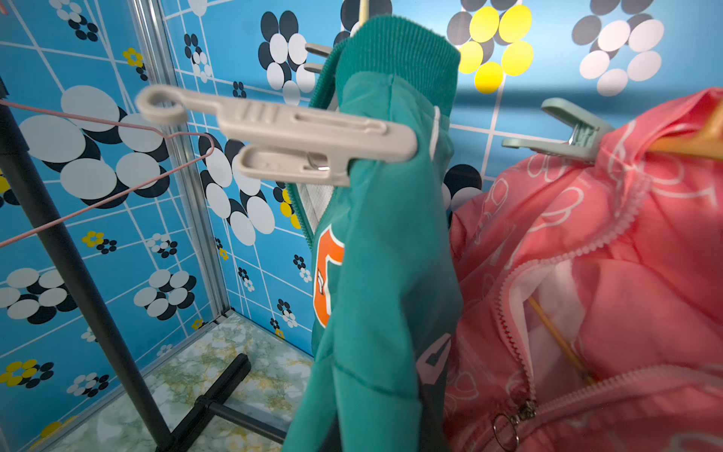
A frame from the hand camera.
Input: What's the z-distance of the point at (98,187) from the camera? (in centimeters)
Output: Looks like 54.3 centimeters.
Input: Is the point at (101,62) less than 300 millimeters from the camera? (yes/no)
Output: no
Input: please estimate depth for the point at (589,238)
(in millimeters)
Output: I'd say 139 millimeters.
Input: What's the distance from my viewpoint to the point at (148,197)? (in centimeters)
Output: It's roughly 62.6 centimeters from the lens.
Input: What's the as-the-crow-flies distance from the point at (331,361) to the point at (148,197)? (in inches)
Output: Somewhere around 31.2 inches.
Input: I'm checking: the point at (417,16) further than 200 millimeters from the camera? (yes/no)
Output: yes
